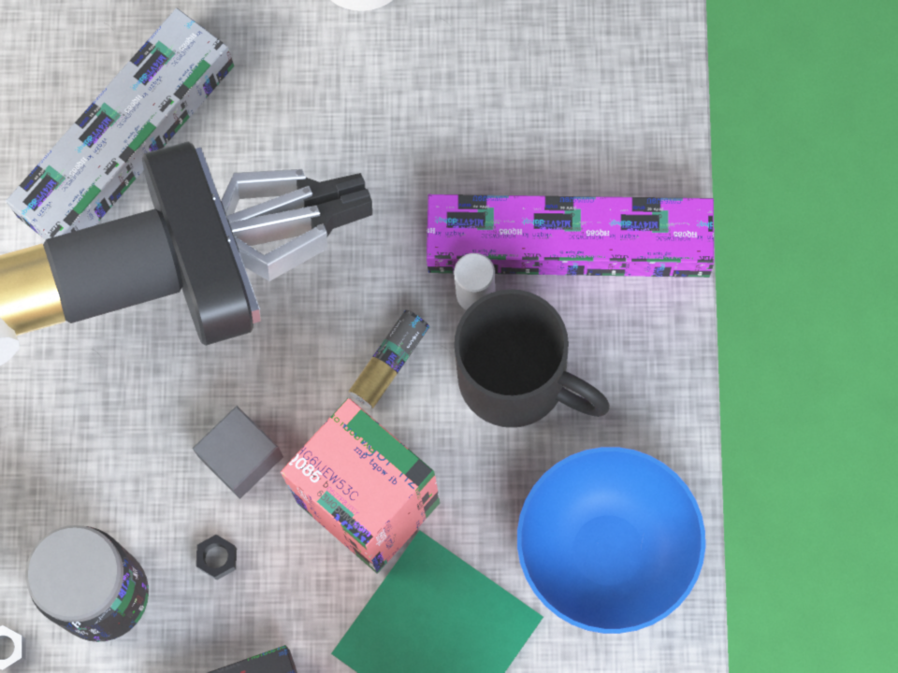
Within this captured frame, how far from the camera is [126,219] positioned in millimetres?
1442

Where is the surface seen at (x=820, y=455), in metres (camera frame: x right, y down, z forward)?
(0.409, 0.131, 2.459)

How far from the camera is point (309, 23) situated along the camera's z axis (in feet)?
5.330

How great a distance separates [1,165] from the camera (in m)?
1.604

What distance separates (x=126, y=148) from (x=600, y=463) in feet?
1.299

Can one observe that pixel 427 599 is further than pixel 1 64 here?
No

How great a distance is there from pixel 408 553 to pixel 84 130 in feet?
1.223

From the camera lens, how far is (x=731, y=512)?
8.026 feet

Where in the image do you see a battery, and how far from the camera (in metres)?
(389, 359), 1.539 metres

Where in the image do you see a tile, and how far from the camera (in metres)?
(437,619), 1.511 metres

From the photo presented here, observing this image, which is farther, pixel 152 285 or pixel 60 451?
pixel 60 451

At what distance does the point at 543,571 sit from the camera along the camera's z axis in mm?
1502

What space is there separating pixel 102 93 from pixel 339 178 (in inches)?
8.15

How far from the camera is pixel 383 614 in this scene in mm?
1513

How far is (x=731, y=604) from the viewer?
242.2cm

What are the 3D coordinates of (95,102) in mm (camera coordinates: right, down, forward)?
(-248, -165, 1572)

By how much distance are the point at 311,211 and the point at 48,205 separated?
0.210 metres

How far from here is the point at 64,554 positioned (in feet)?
4.681

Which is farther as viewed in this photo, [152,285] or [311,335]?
[311,335]
